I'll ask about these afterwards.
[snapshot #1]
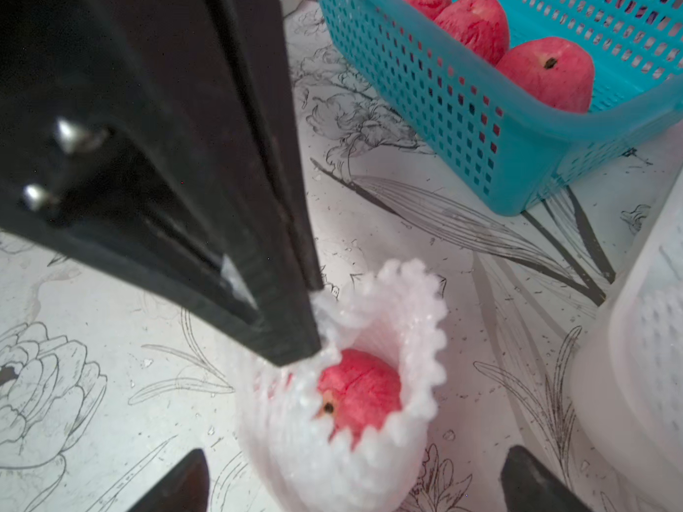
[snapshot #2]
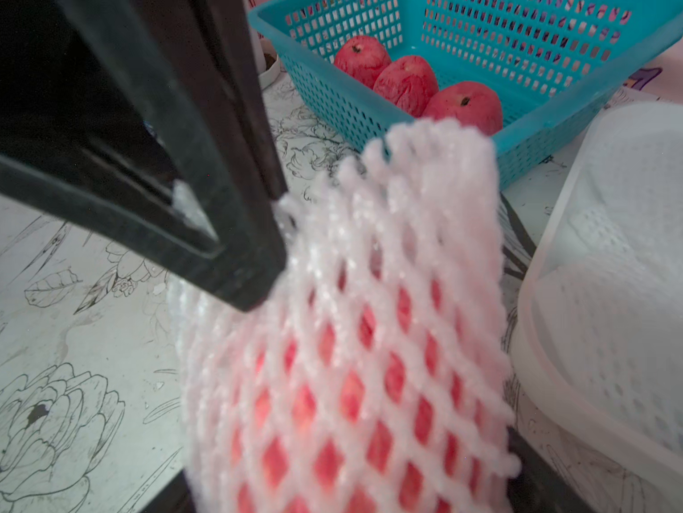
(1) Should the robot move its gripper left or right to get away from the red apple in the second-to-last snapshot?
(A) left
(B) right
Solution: A
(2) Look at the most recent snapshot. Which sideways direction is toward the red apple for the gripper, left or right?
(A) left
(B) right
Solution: B
